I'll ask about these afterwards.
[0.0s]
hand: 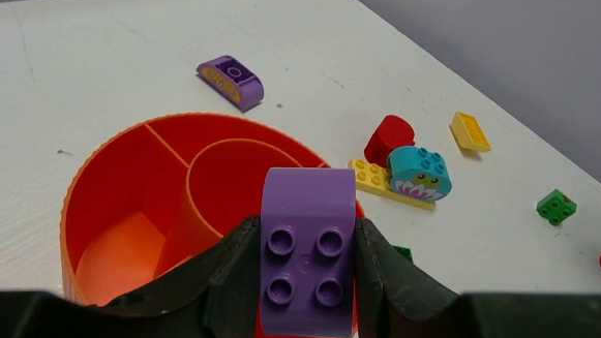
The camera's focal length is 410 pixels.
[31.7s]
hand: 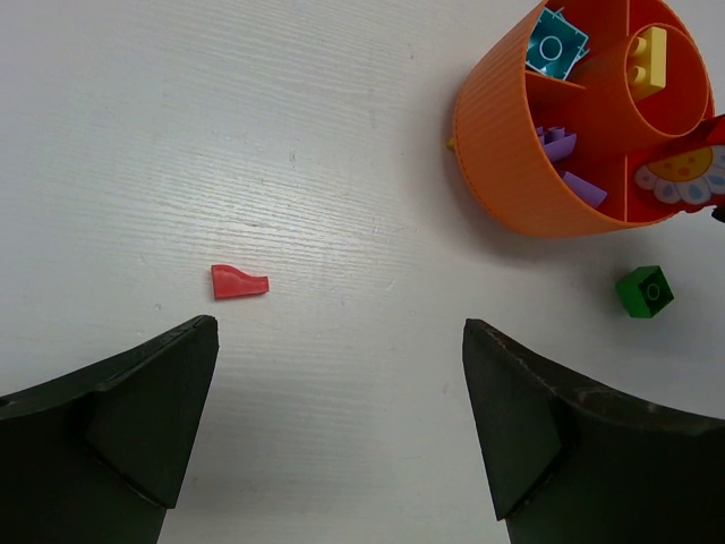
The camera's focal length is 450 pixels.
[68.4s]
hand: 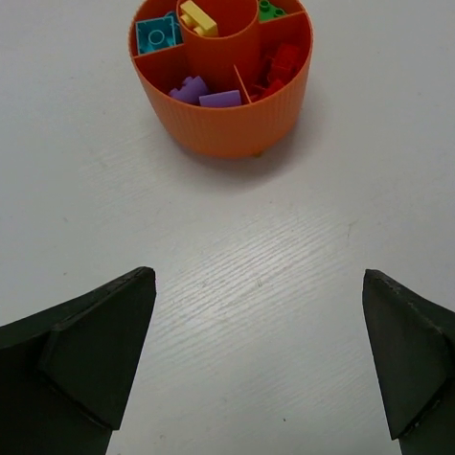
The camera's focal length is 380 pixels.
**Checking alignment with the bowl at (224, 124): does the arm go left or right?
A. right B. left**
B

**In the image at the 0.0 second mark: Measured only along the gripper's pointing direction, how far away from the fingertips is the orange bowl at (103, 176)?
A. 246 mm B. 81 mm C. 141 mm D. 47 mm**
D

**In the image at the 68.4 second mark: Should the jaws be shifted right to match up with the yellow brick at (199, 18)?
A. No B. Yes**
A

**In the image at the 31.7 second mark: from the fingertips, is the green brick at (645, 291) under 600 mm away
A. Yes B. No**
A

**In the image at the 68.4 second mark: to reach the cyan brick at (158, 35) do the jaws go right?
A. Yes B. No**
B

